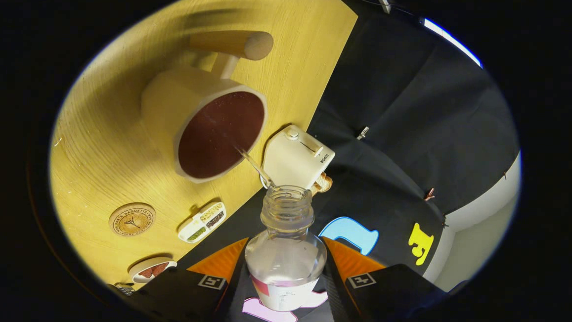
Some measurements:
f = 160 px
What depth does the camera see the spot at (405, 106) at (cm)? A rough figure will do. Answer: Roughly 58 cm.
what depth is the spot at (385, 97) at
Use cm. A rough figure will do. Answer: Its depth is about 62 cm.
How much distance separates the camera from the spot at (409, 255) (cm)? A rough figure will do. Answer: Close to 55 cm.
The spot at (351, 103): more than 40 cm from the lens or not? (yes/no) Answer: Yes.
